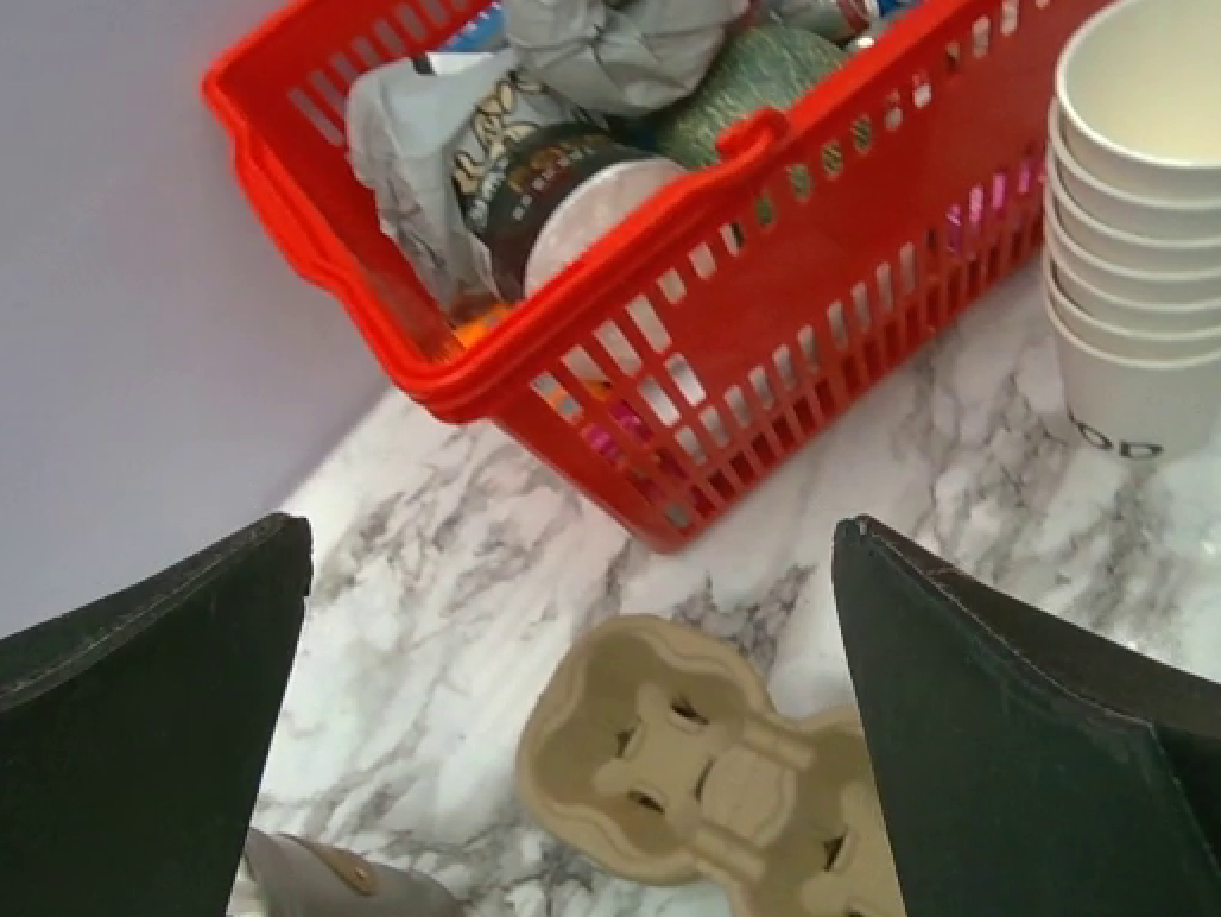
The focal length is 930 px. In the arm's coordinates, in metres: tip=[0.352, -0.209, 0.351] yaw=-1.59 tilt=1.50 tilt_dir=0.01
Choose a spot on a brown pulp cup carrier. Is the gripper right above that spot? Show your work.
Brown pulp cup carrier: pixel (661, 763)
Spot straight below the gripper: (865, 870)
Gap right in the image: about -0.088 m
Gap up in the image: about 0.052 m
Image right, in the arm's axes = (cos(yaw), sin(yaw)) = (cos(-1.59), sin(-1.59)) = (-0.019, -1.000)
Image up, in the arm's axes = (-sin(yaw), cos(yaw)) = (1.000, -0.019)
Move = gap right * image right + gap up * image up = -0.088 * (-0.019, -1.000) + 0.052 * (1.000, -0.019) = (0.054, 0.087) m
New position = tip + move = (0.352, -0.209) + (0.054, 0.087) = (0.406, -0.122) m
Distance to move = sqrt(0.054^2 + 0.087^2) = 0.102 m
Lined up (within 0.02 m)? 0.102 >= 0.02, so no
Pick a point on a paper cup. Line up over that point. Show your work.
Paper cup: pixel (1205, 86)
Spot straight below the gripper: (865, 870)
Gap right in the image: about 0.182 m
Gap up in the image: about 0.224 m
Image right, in the arm's axes = (cos(yaw), sin(yaw)) = (cos(-1.59), sin(-1.59)) = (-0.019, -1.000)
Image up, in the arm's axes = (-sin(yaw), cos(yaw)) = (1.000, -0.019)
Move = gap right * image right + gap up * image up = 0.182 * (-0.019, -1.000) + 0.224 * (1.000, -0.019) = (0.221, -0.186) m
New position = tip + move = (0.352, -0.209) + (0.221, -0.186) = (0.573, -0.395) m
Distance to move = sqrt(0.221^2 + (-0.186)^2) = 0.289 m
Lined up before moving (within 0.02 m)? 0.289 >= 0.02, so no
